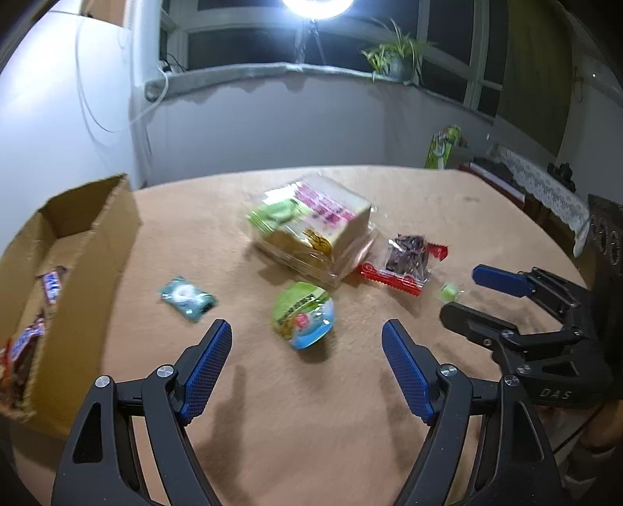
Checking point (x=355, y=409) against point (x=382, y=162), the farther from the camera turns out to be point (x=382, y=162).
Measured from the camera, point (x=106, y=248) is 15 cm away.
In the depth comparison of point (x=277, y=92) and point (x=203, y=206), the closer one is point (x=203, y=206).
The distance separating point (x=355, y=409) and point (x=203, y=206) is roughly 26 cm.
